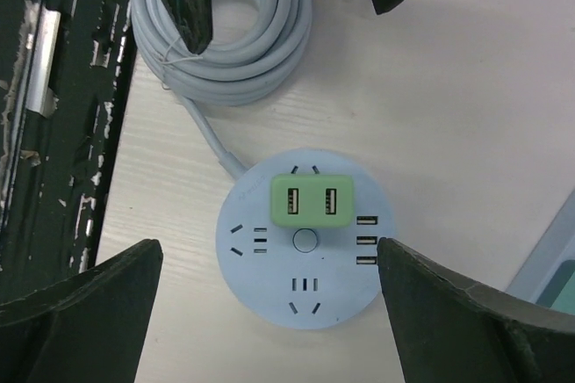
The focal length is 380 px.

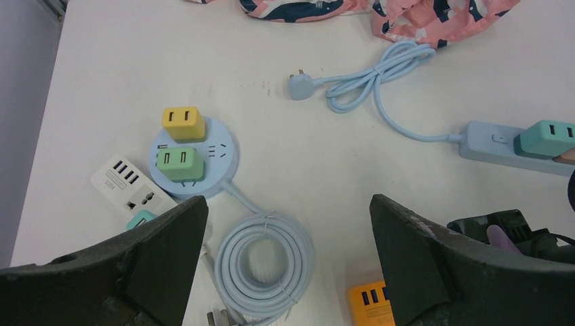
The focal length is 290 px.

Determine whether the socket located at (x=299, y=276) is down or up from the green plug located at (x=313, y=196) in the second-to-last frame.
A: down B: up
A: down
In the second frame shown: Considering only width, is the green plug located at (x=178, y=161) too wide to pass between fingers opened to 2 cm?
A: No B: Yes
B: Yes
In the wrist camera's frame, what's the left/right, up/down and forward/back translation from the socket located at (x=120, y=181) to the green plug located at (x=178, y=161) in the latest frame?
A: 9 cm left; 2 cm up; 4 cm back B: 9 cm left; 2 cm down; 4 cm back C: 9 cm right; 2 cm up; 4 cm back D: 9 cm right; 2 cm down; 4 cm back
C: 9 cm right; 2 cm up; 4 cm back
